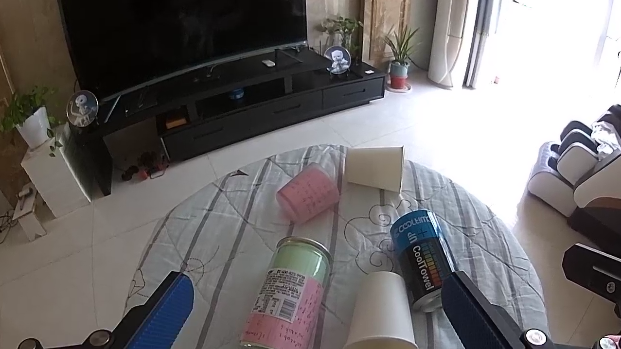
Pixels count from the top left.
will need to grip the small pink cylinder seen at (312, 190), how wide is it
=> Just about 7.8cm.
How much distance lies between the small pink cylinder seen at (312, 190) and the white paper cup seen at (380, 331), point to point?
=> I'd say 20.9cm.
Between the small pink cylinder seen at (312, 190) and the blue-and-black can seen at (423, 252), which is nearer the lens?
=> The blue-and-black can, by the look of it.
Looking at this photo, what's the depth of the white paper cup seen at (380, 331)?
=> I'd say 24.1cm.
